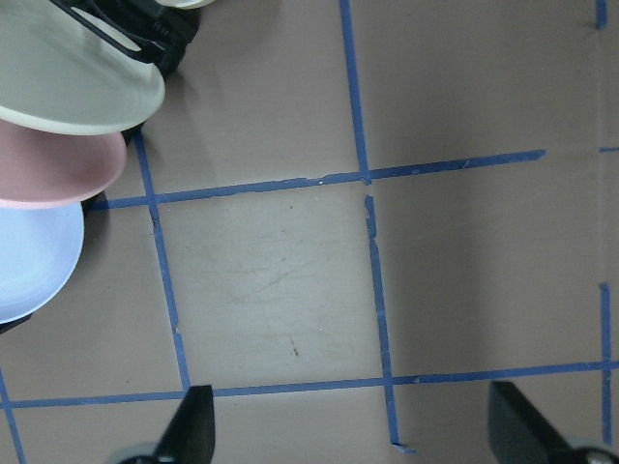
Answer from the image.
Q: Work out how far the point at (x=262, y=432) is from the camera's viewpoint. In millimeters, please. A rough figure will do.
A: about 541 mm
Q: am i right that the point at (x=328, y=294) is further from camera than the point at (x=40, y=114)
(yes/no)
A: yes
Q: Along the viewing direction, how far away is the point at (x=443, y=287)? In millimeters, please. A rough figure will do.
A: about 491 mm
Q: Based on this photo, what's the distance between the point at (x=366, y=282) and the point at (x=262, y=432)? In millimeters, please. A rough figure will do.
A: about 225 mm
